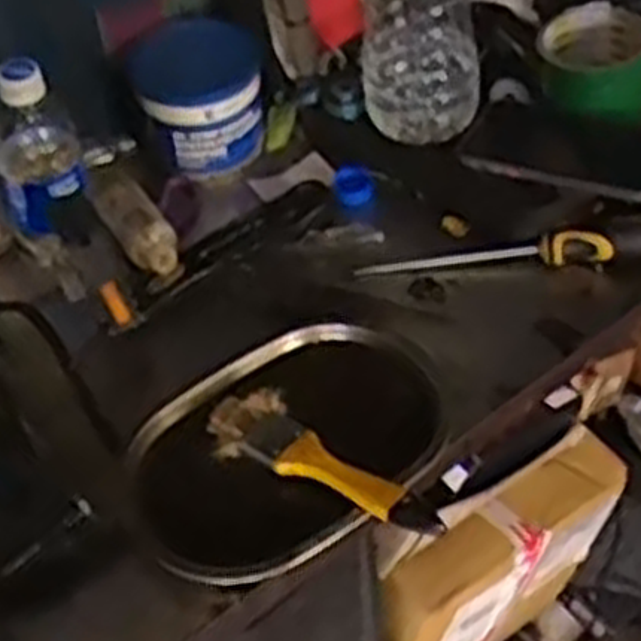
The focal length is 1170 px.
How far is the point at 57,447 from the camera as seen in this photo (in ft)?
2.511

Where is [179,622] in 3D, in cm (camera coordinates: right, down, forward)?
(-8.3, 17.8, 69.6)

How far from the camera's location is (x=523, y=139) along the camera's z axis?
914mm

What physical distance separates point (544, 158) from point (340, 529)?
36.6 cm

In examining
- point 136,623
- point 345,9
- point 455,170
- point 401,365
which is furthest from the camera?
point 345,9

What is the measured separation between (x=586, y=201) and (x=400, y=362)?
18.1 centimetres

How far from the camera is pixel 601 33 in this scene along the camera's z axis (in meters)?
0.897

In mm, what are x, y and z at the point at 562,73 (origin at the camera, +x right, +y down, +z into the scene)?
(182, -186, 875)

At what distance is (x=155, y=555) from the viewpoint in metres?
0.702

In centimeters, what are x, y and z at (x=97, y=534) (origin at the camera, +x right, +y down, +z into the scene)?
(-13.6, 13.0, 71.7)

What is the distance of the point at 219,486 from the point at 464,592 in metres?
0.368

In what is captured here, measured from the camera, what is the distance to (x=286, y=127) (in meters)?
0.971

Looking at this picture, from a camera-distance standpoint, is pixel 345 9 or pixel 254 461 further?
pixel 345 9

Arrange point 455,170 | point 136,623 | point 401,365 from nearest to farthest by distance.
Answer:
point 136,623
point 401,365
point 455,170

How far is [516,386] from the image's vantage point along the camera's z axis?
0.793 meters

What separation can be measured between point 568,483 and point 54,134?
62.7cm

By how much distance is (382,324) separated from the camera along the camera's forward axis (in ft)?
2.683

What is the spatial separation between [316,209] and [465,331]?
6.19 inches

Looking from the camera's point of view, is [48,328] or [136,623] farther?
[48,328]

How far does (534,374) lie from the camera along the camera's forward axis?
31.58 inches

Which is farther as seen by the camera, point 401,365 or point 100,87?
point 100,87

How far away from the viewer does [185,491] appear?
2.421 ft

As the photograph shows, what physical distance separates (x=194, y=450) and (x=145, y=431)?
40 millimetres
